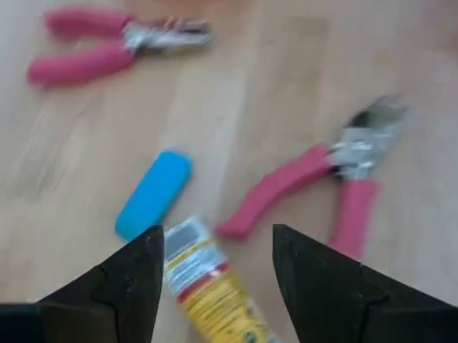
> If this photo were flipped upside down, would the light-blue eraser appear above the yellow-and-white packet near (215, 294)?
No.
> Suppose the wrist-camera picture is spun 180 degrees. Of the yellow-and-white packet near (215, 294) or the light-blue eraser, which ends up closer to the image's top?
The yellow-and-white packet.
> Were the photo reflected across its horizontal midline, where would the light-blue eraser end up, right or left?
Left.
